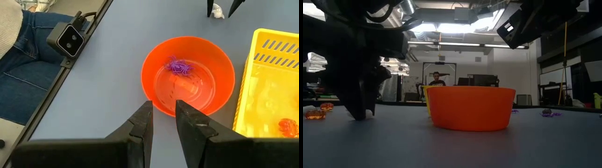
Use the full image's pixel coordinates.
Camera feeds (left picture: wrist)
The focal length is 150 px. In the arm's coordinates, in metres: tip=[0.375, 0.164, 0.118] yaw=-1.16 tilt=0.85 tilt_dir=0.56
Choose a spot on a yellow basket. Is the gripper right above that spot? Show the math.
Yellow basket: pixel (268, 67)
Going straight down, the gripper lands at: (170, 135)
Error right in the image ≈ 0.152 m
Error up in the image ≈ 0.092 m
Image right, in the arm's axes = (cos(yaw), sin(yaw)) = (cos(-1.16), sin(-1.16)) = (0.399, -0.917)
Image up, in the arm's axes = (-sin(yaw), cos(yaw)) = (0.917, 0.399)
Move = error right · image right + error up · image up = 0.152 · (0.399, -0.917) + 0.092 · (0.917, 0.399) = (0.145, -0.103) m
Target = tip + move = (0.375, 0.164) + (0.145, -0.103) = (0.520, 0.061) m
Distance to move = √(0.145² + (-0.103)²) = 0.178 m
Lined up (within 0.02 m)? 0.178 ≥ 0.02, so no
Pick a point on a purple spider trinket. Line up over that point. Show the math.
Purple spider trinket: pixel (180, 67)
Going straight down, the gripper lands at: (170, 135)
Error right in the image ≈ 0.022 m
Error up in the image ≈ 0.102 m
Image right, in the arm's axes = (cos(yaw), sin(yaw)) = (cos(-1.16), sin(-1.16)) = (0.399, -0.917)
Image up, in the arm's axes = (-sin(yaw), cos(yaw)) = (0.917, 0.399)
Move = error right · image right + error up · image up = 0.022 · (0.399, -0.917) + 0.102 · (0.917, 0.399) = (0.102, 0.021) m
Target = tip + move = (0.375, 0.164) + (0.102, 0.021) = (0.477, 0.185) m
Distance to move = √(0.102² + 0.021²) = 0.104 m
Lined up before the move (within 0.02 m)? 0.104 ≥ 0.02, so no
